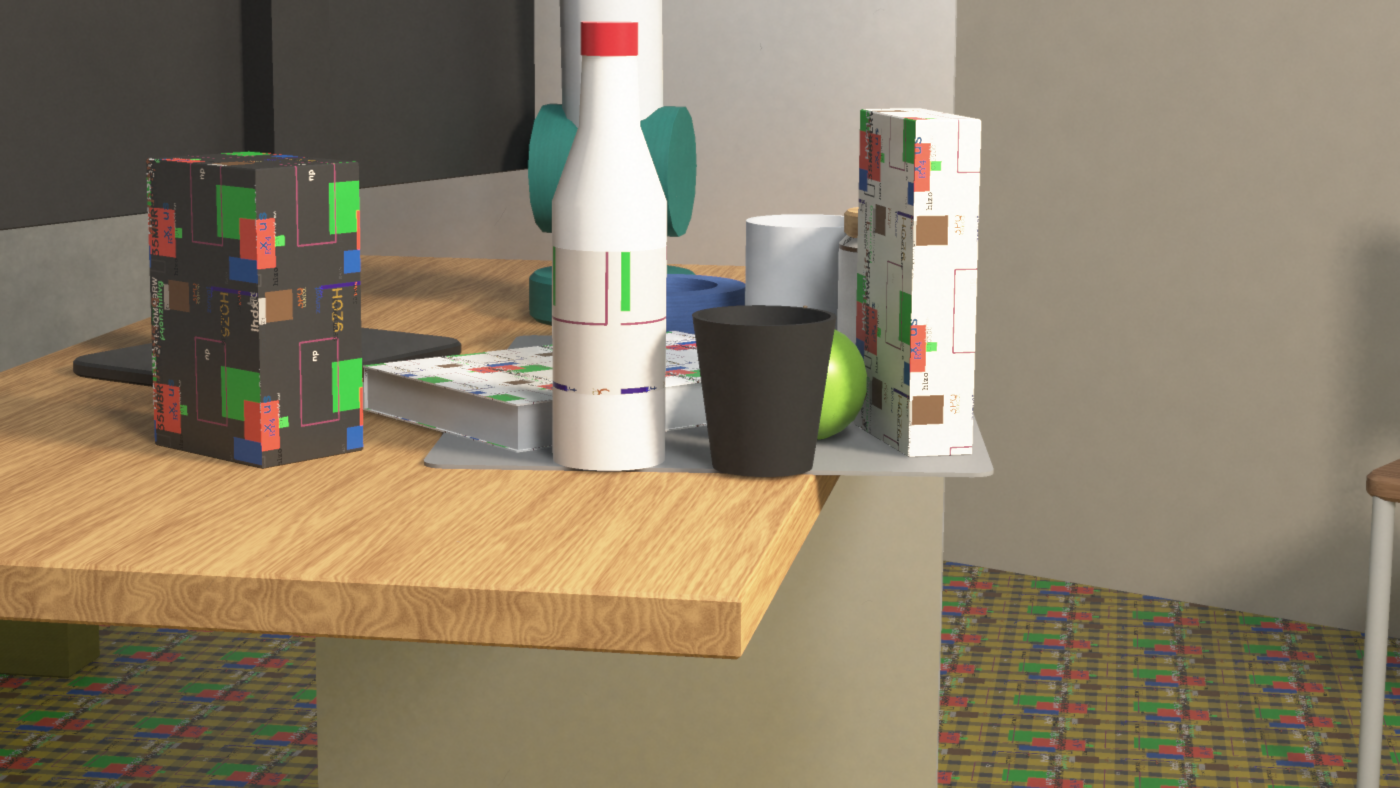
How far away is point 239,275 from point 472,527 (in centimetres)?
21.9

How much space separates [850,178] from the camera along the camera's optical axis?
2150 millimetres

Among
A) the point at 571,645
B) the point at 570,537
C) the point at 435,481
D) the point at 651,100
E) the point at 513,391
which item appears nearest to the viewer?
the point at 571,645

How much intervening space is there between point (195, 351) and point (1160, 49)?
309.5 cm

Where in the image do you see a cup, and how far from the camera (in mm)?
(763, 385), 1274 mm

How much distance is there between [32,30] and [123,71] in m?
0.076

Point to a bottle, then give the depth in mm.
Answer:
(609, 271), 1284 mm

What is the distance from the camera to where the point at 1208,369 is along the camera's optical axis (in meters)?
4.223

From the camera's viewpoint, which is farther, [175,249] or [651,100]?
[651,100]

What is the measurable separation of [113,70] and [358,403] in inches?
11.51

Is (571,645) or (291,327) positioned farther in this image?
(291,327)

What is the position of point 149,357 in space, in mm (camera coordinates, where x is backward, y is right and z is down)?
(-1604, -354, -23)

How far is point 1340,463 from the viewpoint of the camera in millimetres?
4105

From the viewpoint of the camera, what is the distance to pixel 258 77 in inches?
62.11

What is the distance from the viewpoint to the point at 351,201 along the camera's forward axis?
52.47 inches

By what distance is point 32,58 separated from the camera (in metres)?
1.436

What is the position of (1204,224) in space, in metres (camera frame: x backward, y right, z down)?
(-4.191, 0.848, -0.285)

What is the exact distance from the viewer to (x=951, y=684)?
3.809m

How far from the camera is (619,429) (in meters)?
1.299
